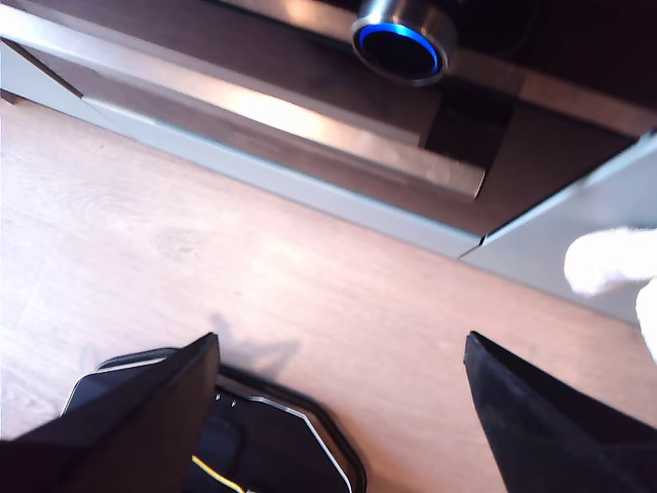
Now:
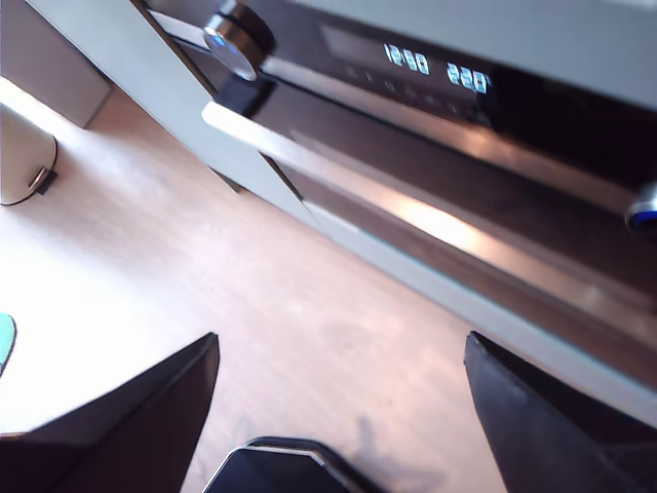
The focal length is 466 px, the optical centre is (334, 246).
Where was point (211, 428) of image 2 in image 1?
[52, 365]
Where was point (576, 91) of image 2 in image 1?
out of view
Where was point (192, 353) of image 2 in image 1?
on the gripper
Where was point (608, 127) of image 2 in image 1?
out of view
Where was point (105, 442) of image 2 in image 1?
on the gripper
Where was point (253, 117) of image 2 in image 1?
out of view
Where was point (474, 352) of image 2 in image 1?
on the gripper
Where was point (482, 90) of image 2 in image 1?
out of view
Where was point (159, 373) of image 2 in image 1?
on the gripper
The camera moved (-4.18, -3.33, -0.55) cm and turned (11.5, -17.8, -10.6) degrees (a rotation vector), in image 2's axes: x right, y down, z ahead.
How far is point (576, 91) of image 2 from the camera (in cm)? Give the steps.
Same point in image 1: out of view, so can't triangulate
Depth ~ 19.8 cm
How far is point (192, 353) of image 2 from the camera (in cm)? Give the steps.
Same point in image 1: it moves with the camera, so can't triangulate
Depth ~ 11.3 cm
